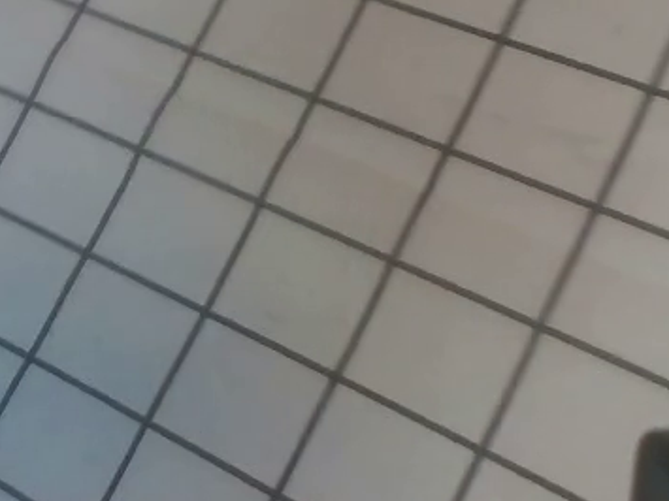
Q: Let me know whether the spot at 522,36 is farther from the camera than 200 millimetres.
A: yep
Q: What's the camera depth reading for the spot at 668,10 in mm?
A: around 364 millimetres
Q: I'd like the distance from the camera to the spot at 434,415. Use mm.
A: around 340 millimetres
